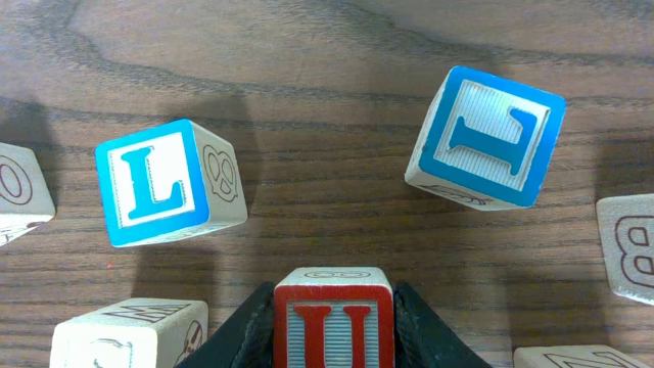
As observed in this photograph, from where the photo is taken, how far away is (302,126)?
11.9 centimetres

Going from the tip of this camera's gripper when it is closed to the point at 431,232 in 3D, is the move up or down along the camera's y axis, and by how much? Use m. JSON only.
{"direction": "up", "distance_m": 0.018}

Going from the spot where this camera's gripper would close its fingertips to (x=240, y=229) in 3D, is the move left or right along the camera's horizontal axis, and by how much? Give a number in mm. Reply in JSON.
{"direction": "left", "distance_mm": 31}

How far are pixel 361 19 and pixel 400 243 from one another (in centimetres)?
8.2

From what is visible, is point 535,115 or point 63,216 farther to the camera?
point 63,216

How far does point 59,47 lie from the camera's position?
13.3 centimetres

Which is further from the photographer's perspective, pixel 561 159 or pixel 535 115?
pixel 561 159

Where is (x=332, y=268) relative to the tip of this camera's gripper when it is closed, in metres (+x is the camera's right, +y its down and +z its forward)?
(0.002, -0.008, 0.008)

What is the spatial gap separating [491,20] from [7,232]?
0.619ft

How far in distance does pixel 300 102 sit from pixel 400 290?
0.073 meters

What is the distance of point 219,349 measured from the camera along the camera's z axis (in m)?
0.060

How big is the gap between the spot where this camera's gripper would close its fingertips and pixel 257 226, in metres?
0.038

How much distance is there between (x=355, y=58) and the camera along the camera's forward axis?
0.120 m

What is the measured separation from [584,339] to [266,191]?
113mm

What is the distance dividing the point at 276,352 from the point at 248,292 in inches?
1.58

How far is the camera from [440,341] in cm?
6.2

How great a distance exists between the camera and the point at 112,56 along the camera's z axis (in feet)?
0.427

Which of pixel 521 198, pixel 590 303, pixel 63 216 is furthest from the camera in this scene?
pixel 63 216

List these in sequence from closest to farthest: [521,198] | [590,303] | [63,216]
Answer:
[521,198] → [590,303] → [63,216]

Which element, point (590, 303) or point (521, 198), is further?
point (590, 303)

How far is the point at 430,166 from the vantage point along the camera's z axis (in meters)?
0.084

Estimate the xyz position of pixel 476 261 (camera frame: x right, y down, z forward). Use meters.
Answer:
(0.048, 0.025, 0.108)

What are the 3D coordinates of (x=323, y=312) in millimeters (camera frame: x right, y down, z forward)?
(-1, 30, 77)

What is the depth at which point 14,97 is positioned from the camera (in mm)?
133

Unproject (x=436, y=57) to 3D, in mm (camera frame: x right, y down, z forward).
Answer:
(38, -45, 117)

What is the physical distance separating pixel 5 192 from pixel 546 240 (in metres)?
0.179

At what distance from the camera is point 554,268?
0.347 feet
